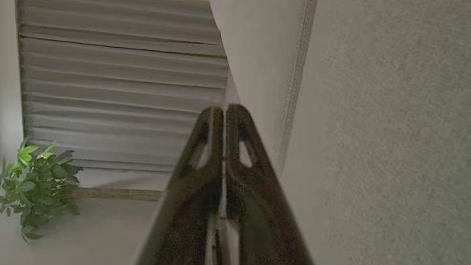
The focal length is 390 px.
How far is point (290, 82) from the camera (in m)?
0.585
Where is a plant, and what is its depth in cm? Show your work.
Position in the image: (37, 180)
Endpoints: (34, 239), (42, 150)
Size in pixels = √((42 - 34)² + (239 - 150)²) = 89 px
Real size ≈ 73.5 cm
Depth = focal length · real size / size in pixels = 390 · 73.5 / 89 = 322.1 cm
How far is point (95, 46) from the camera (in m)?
3.754
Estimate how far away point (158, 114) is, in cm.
403.5
